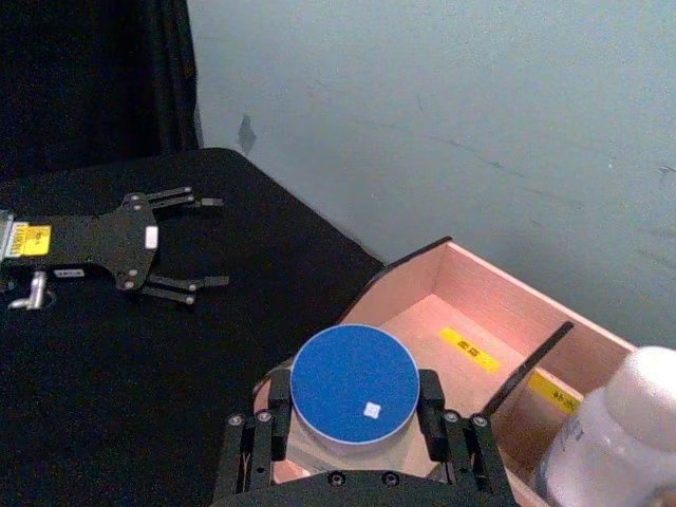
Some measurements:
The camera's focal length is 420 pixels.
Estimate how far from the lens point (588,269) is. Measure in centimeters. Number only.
33.7
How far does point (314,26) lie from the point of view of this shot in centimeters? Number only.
51.9
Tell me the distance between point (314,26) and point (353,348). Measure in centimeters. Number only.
48.4
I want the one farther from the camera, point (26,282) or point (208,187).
point (208,187)
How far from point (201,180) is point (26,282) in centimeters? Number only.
44.1
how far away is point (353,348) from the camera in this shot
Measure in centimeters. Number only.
15.7
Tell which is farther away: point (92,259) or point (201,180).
point (201,180)
